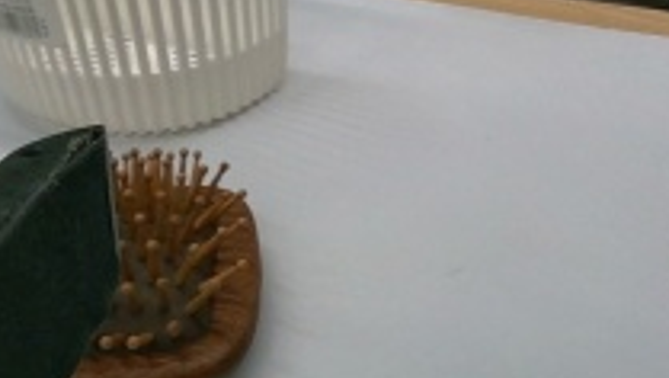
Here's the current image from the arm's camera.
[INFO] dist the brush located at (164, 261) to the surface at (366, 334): 60 mm
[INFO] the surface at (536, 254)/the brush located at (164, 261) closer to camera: the brush located at (164, 261)
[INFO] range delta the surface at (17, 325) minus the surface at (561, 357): -121 mm
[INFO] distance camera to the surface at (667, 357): 191 mm
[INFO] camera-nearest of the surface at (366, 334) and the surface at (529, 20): the surface at (366, 334)
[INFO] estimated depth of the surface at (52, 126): 309 mm
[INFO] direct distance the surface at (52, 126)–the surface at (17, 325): 257 mm
